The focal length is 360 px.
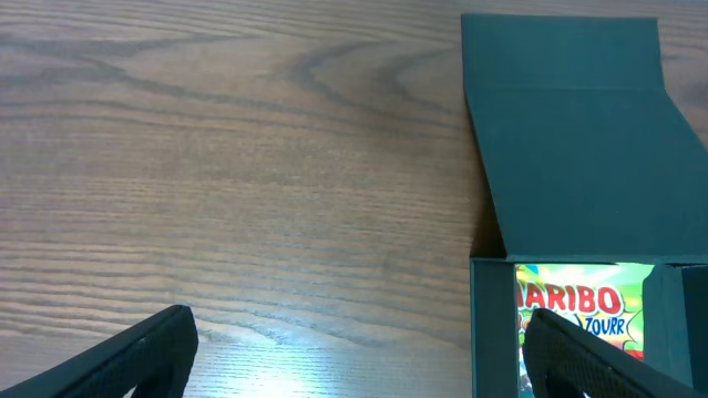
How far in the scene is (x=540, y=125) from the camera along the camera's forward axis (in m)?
0.325

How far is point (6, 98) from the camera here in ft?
1.128

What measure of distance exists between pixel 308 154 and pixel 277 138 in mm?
34

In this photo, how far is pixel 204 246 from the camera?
0.327m

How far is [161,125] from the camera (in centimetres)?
34.2

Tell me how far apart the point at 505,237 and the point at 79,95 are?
0.403 m

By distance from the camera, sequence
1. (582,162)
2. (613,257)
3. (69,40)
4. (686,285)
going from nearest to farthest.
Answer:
(613,257), (582,162), (686,285), (69,40)

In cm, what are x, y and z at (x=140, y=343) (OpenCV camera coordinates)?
(-4.4, 2.9, 7.3)

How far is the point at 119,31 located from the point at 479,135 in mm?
362

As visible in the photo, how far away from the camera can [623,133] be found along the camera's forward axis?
32.0 centimetres

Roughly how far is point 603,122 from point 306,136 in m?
0.277

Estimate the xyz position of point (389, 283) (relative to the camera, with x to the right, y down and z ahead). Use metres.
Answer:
(0.032, 0.076, 0.325)

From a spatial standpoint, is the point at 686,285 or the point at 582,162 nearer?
the point at 582,162

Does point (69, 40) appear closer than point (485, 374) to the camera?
No

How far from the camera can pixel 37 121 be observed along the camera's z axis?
341mm

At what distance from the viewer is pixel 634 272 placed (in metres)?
0.308

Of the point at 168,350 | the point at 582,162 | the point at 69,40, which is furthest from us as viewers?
the point at 69,40

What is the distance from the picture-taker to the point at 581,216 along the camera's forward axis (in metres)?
0.267

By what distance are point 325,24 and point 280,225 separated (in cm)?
20.3

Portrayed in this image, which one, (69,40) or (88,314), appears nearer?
(88,314)

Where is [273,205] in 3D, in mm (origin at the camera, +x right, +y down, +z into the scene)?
(-74, 6, 333)

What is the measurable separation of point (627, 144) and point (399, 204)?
0.685 ft

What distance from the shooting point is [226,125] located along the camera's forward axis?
34.3 cm
